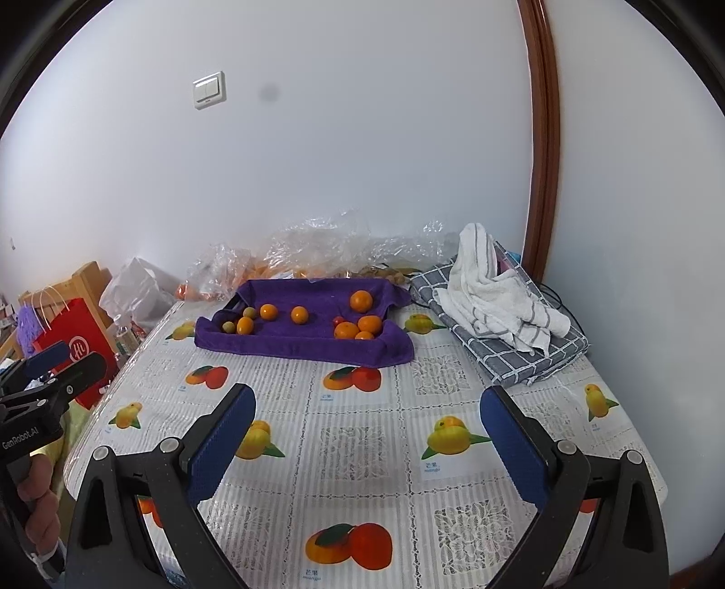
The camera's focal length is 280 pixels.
Locate a small red fruit with one point. [338, 321]
From where this photo was taken, how far away is the grey checked cloth? (in centimeters) Roughly is fine. Spell it out. thirty-seven centimetres
Give the depth of pixel [490, 169] relative to the camera. (in centimeters) Roughly is fine. Spell it out. fifty-seven centimetres
Tell me how far into the scene pixel [267, 443] sits, measured from the camera. (in centimeters) Roughly is fine. Spell it out. thirty centimetres
purple towel-lined tray visible? yes
